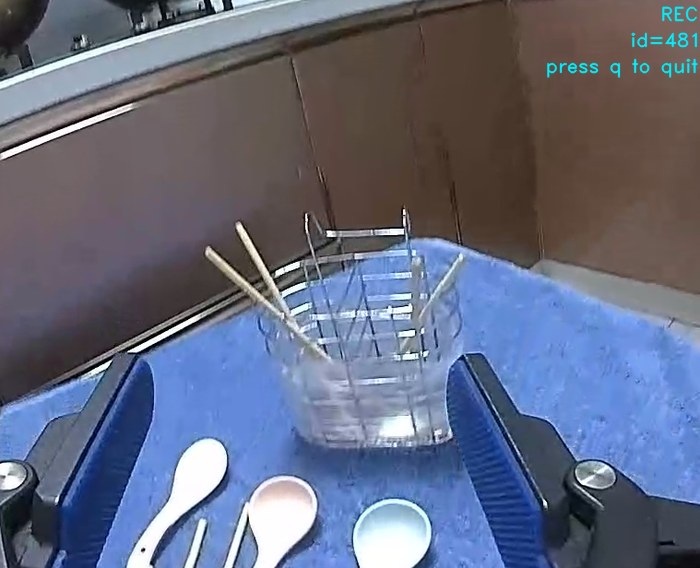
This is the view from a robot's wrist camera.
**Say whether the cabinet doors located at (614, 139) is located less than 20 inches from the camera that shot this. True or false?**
False

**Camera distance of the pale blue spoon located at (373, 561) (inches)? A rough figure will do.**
Roughly 13 inches

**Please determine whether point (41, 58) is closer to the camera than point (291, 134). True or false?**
False

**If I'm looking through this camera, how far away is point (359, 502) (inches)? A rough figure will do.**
Roughly 15 inches

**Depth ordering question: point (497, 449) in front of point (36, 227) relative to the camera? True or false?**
True

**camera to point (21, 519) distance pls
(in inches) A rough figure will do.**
Roughly 3 inches

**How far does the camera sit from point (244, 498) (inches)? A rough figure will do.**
Roughly 16 inches

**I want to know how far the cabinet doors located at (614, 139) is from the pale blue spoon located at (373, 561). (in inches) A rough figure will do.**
Roughly 40 inches

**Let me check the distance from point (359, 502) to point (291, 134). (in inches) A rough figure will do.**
Roughly 23 inches

